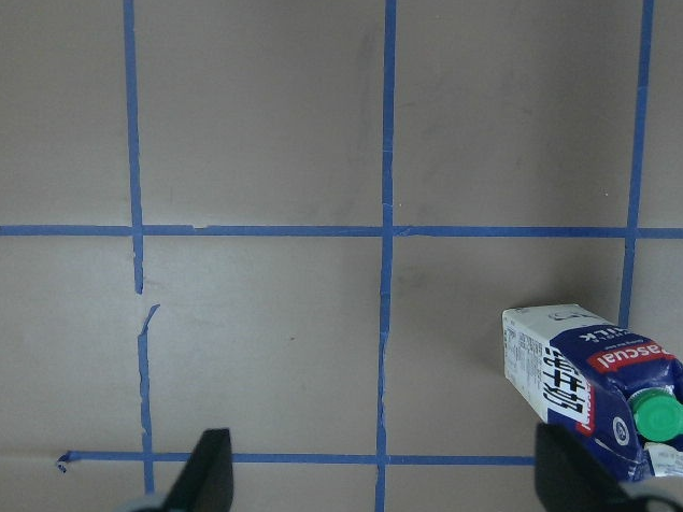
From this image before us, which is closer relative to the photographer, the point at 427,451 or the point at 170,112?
the point at 170,112

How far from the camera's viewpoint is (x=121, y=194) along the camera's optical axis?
483 millimetres

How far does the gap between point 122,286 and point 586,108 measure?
0.481 metres

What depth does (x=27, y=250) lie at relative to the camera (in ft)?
1.618

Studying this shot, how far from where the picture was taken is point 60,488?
53.2cm

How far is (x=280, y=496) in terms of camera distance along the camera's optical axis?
52.8cm

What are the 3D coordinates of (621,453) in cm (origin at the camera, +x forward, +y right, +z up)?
(32.3, 18.3, -13.0)

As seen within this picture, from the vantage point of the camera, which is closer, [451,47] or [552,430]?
[552,430]

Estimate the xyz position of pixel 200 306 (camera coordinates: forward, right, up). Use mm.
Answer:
(499, -141, -50)

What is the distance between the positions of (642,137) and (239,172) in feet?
1.263

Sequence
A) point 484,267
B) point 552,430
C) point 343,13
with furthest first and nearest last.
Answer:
point 484,267
point 343,13
point 552,430

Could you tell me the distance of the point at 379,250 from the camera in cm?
48.7

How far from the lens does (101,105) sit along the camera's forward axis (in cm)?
47.0

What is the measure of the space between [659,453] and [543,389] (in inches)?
3.91

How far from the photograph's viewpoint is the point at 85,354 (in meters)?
0.509

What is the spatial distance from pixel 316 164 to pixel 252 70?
0.343 feet

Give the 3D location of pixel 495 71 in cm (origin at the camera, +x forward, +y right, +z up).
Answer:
(45.9, 14.3, 17.2)

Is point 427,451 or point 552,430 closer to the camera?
point 552,430

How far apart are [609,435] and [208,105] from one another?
0.425 meters

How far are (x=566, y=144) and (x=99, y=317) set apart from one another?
1.600ft

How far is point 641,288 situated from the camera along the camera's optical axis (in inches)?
19.19

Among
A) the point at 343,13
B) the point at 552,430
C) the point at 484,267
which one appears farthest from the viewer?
the point at 484,267

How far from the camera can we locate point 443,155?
47.2cm
